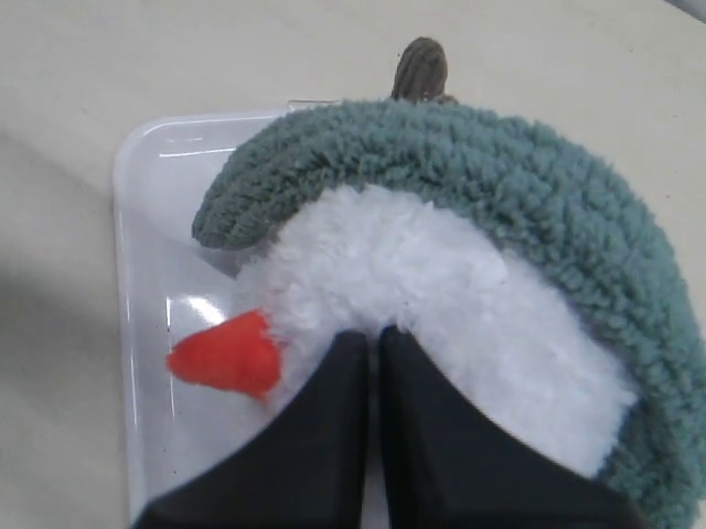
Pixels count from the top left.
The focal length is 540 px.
Input: Who is nearer to the camera, the point at (662, 218) or the point at (469, 289)?
A. the point at (469, 289)
B. the point at (662, 218)
Output: A
Input: Quick one: the point at (579, 141) or the point at (342, 440), which is farther out from the camera?
A. the point at (579, 141)
B. the point at (342, 440)
Output: A
Input: Determine whether the point at (654, 101) is positioned at a distance of less than 0.61m from the camera.
A. No
B. Yes
Output: B
Input: Distance from camera: which is greater, the point at (367, 68) or the point at (268, 481)?
A. the point at (367, 68)
B. the point at (268, 481)
Output: A
Input: Measure the straight-line distance from the point at (268, 481) to the point at (662, 218).
A. 1.628m
B. 0.348m
C. 0.161m
D. 0.753m
Output: B
Input: Between the point at (367, 68) and the point at (342, 440), what's the distance?
A. 0.126m
B. 0.081m
C. 0.195m
D. 0.302m
Output: D
